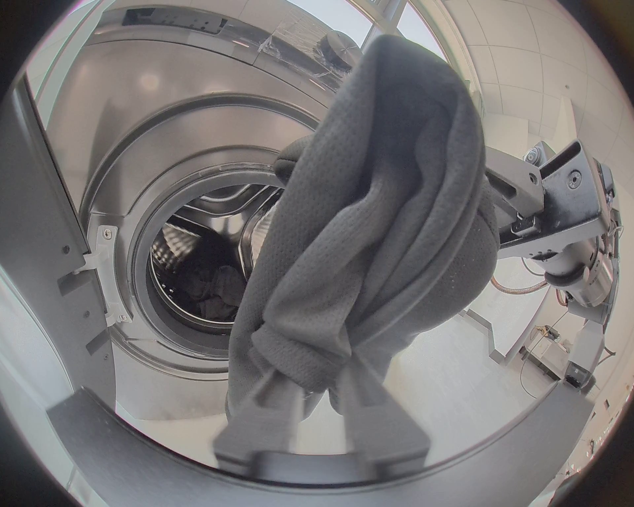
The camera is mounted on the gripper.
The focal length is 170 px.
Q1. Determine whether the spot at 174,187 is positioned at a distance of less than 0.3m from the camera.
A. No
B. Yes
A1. B. Yes

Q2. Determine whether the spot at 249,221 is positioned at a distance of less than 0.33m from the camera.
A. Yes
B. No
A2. B. No

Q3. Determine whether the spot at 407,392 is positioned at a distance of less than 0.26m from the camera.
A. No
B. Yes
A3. A. No

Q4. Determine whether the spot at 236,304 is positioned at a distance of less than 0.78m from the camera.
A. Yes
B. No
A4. A. Yes

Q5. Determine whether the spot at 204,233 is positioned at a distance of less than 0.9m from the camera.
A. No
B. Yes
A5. B. Yes

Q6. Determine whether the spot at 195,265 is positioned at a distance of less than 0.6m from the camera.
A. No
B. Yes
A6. B. Yes

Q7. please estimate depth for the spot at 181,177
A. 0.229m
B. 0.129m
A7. B. 0.129m

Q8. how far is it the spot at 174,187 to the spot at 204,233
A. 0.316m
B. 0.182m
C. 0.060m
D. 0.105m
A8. A. 0.316m

